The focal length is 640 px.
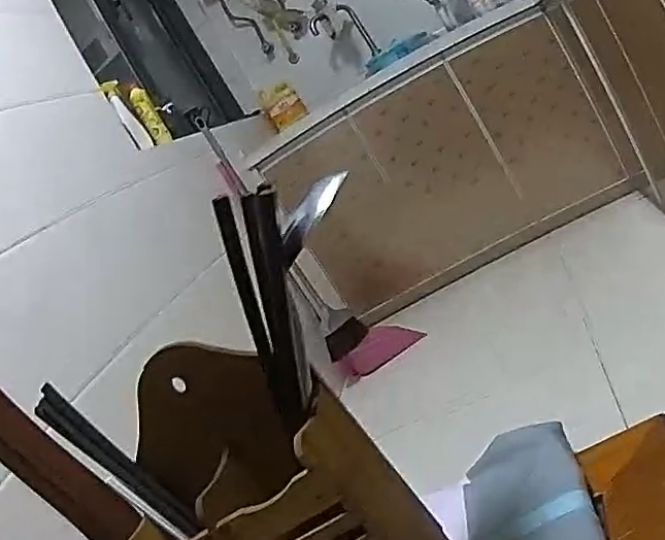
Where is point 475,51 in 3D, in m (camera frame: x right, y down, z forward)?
(0.448, -0.765, 2.060)

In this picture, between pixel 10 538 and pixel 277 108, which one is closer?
pixel 10 538

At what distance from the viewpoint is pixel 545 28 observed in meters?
1.976

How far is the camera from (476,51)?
2059 millimetres

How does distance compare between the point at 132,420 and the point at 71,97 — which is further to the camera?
the point at 71,97

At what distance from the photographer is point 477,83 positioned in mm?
2093

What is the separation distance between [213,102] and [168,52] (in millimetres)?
312

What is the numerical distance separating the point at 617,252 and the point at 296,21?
68.36 inches

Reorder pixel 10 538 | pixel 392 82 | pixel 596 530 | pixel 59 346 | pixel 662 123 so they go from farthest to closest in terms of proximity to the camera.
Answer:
pixel 392 82
pixel 662 123
pixel 59 346
pixel 10 538
pixel 596 530

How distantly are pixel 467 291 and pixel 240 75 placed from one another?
4.835ft

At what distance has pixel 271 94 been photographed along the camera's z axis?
2761 mm

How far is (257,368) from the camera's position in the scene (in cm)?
33.9

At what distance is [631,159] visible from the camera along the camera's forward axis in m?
1.831

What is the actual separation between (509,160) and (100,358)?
1.543 metres

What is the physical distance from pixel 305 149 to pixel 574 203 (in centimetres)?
98.8

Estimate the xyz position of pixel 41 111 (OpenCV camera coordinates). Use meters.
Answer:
(-0.717, -0.400, 1.394)

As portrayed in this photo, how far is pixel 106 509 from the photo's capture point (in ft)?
1.542

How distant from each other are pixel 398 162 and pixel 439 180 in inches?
6.37

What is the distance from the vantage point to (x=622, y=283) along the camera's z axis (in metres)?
1.515

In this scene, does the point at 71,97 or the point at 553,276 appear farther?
the point at 553,276

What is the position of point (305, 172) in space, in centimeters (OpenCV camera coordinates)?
(-10.7, -35.9, 233.4)

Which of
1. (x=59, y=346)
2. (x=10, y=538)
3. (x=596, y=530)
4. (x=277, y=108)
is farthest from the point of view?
(x=277, y=108)

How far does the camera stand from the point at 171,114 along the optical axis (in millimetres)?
2073
